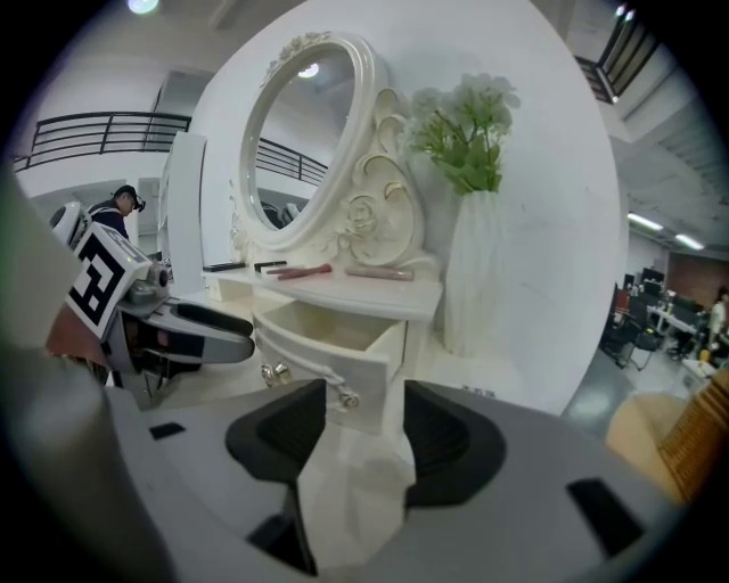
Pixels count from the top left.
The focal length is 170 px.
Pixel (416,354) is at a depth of 17.1 centimeters.
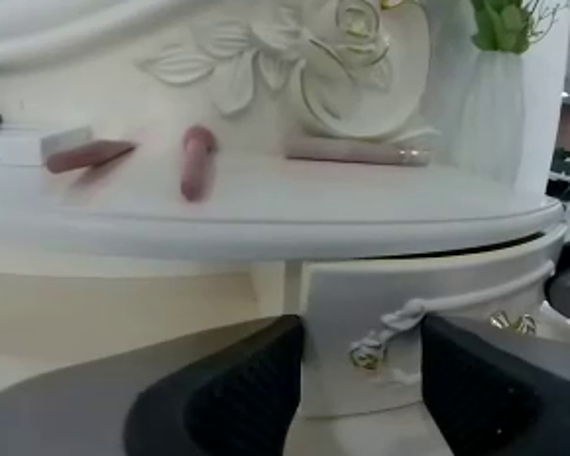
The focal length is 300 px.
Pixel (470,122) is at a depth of 22.4 centimeters.
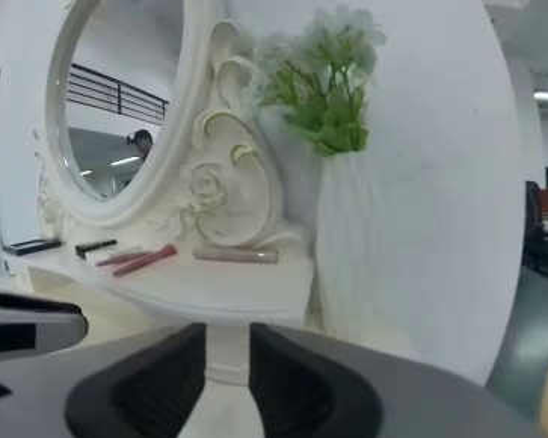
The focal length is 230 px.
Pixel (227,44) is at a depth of 25.3 centimeters.
